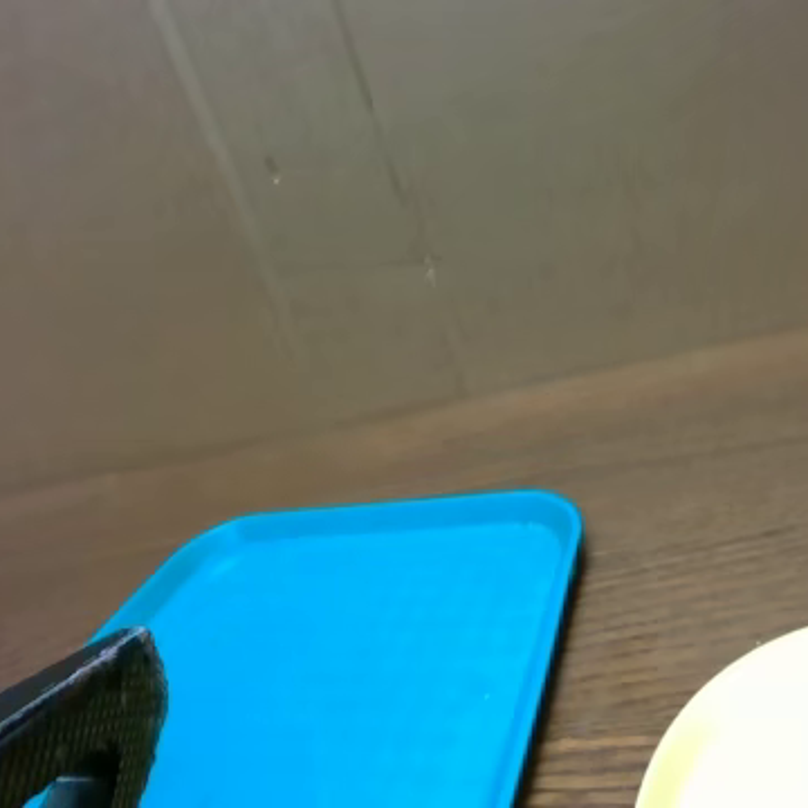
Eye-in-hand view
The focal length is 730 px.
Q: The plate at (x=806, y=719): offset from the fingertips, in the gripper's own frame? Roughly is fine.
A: right by 0.11 metres / down by 0.14 metres / forward by 0.12 metres
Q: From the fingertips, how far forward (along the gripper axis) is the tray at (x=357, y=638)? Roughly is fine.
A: 0.23 metres
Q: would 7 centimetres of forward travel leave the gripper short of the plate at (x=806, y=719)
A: yep
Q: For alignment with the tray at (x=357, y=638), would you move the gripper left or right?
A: left
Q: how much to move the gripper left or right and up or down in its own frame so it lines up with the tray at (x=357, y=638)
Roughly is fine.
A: left by 0.08 metres / down by 0.21 metres
